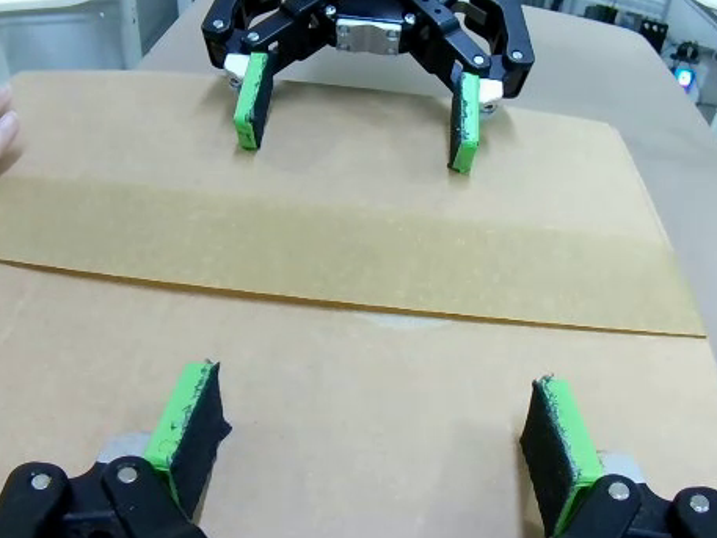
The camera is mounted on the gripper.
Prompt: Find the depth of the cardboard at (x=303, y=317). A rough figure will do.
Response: 17 cm

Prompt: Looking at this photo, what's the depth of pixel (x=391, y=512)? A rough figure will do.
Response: 13 cm

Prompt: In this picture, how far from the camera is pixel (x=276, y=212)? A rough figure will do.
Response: 21 cm

